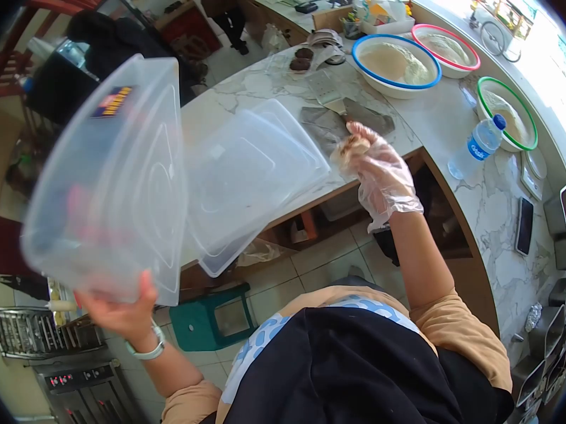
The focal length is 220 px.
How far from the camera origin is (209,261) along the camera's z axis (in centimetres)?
47.3

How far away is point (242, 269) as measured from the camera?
4.503ft

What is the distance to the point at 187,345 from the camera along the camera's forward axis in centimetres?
89.2

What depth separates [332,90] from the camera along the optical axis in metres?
0.562

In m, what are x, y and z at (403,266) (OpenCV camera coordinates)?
(0.194, 0.087, 0.303)

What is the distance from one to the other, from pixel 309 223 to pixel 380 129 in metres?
0.629

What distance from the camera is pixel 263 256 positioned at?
0.961 metres

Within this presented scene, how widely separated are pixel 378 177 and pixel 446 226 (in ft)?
2.092

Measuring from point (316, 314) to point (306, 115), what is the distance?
51.7 cm

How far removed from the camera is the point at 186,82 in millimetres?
1416

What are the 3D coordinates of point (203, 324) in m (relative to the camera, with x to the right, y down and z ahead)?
(-0.375, 0.531, 0.882)

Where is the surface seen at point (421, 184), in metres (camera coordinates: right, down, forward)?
(0.494, -0.102, 0.662)

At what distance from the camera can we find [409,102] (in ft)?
1.643

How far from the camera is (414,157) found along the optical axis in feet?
1.705

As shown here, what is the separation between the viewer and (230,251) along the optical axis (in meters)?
0.465
